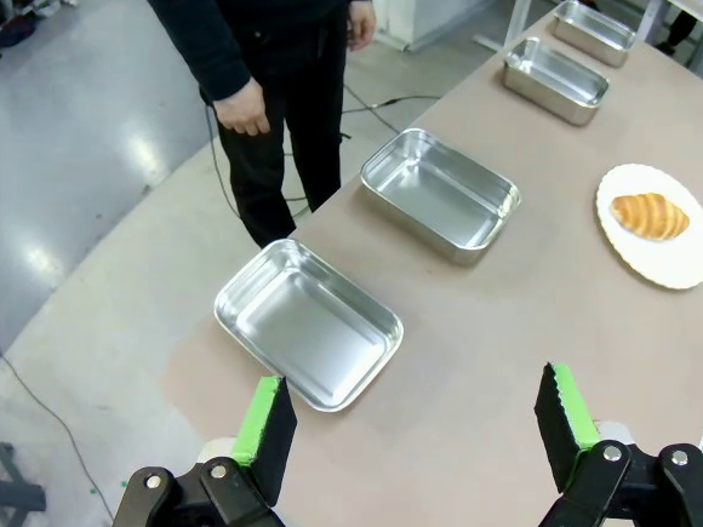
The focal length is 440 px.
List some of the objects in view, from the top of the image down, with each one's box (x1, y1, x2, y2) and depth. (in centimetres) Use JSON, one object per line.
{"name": "rectangular metal tray", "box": [554, 0, 635, 67], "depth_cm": 82.9}
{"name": "rectangular metal tray", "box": [503, 38, 610, 126], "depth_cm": 73.1}
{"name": "rectangular metal tray", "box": [361, 128, 520, 264], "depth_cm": 58.8}
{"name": "croissant", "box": [612, 193, 690, 241], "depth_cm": 55.2}
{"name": "rectangular metal tray", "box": [215, 240, 404, 412], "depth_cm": 49.9}

